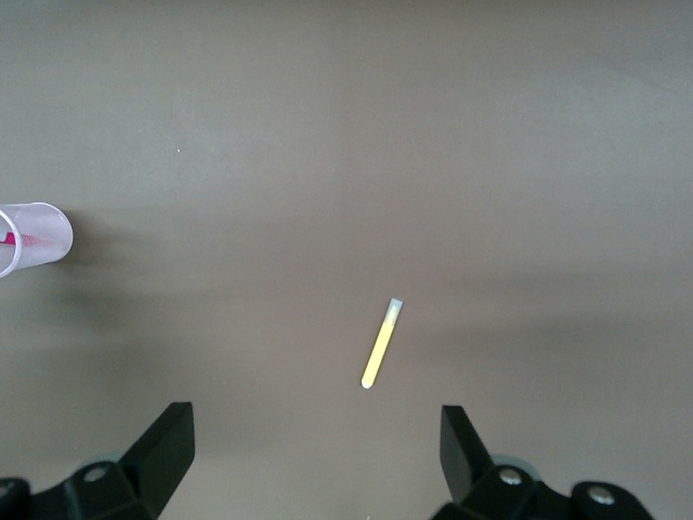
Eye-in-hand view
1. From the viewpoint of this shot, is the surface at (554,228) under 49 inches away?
yes
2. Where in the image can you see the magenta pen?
(9,239)
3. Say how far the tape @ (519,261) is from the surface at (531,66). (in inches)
no tape visible
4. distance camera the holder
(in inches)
about 19.3 inches
